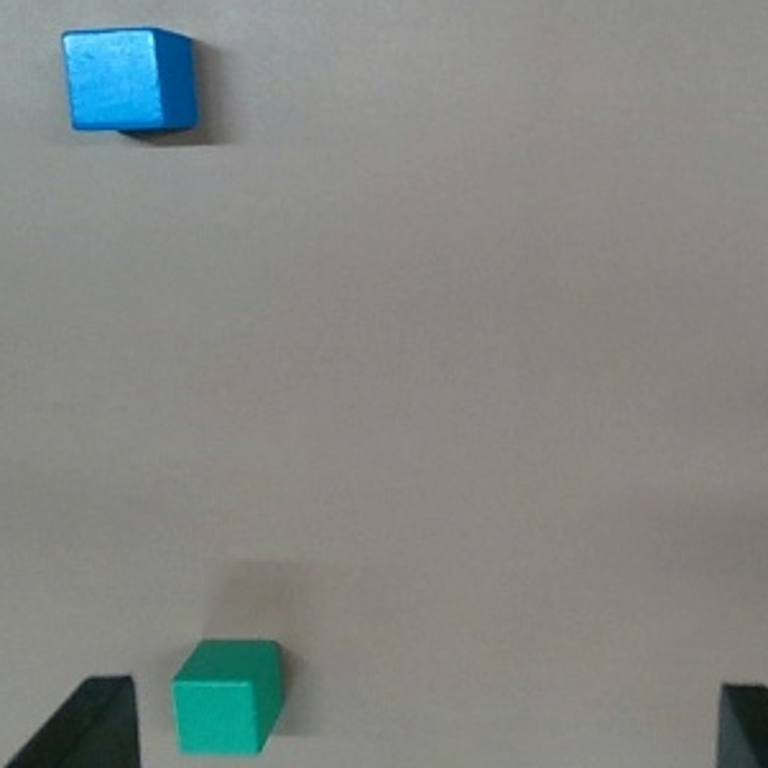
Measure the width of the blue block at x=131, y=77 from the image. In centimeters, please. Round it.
Close to 6 centimetres.
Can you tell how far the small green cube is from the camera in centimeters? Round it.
Approximately 56 centimetres.
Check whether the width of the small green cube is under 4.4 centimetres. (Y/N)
N
